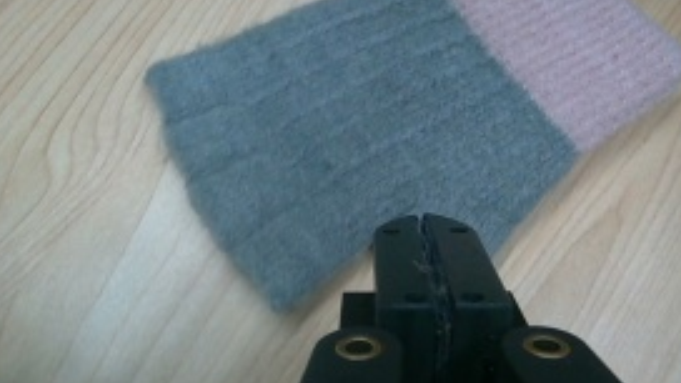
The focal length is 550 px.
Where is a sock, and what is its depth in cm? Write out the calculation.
Pixel: (416, 98)
Opposite edges: (191, 197), (668, 38)
Span in the image = sqrt((668 - 191)**2 + (197 - 38)**2) = 503 px
Real span ~ 16.6 cm
Distance from the camera = focal length * real span / span in the image = 550 * 16.6 / 503 = 18.2 cm
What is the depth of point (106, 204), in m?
0.17
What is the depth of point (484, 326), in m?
0.09
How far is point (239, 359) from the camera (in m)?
0.16
